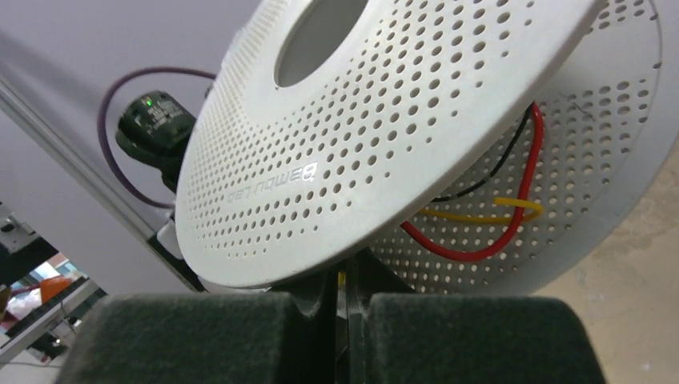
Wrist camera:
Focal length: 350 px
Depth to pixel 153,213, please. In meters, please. 0.722 meters.
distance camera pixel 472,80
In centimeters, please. 7.9 centimeters.
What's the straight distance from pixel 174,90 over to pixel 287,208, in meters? 0.642 meters.
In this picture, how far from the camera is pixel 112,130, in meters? 0.658 meters.
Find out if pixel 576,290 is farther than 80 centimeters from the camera No.
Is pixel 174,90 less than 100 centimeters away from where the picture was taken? Yes.
